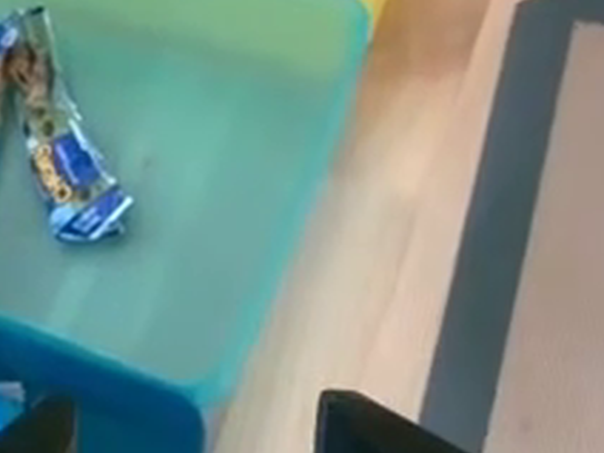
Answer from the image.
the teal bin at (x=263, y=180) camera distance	44.4cm.
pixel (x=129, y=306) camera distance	41.5cm.
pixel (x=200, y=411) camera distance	32.9cm.
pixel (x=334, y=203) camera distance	43.9cm.
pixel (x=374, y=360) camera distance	40.5cm.
